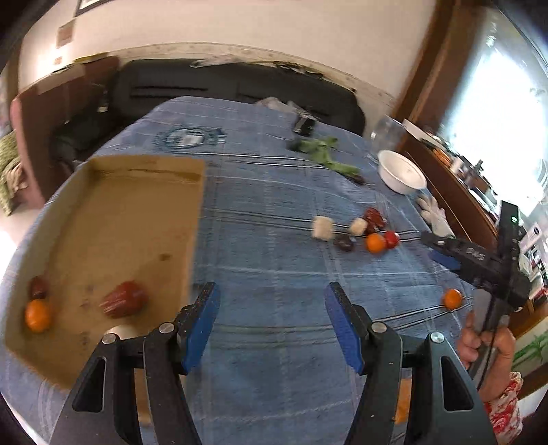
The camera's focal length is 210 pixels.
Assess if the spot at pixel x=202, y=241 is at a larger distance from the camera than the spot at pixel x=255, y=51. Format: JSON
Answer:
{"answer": false}
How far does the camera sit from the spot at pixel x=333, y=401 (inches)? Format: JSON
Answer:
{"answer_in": 5.8}
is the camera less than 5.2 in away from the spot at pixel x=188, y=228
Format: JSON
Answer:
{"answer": false}
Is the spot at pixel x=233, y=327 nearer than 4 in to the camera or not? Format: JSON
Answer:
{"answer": false}
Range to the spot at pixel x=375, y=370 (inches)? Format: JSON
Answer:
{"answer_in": 2.0}
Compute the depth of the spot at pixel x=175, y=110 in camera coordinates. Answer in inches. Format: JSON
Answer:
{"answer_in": 18.7}
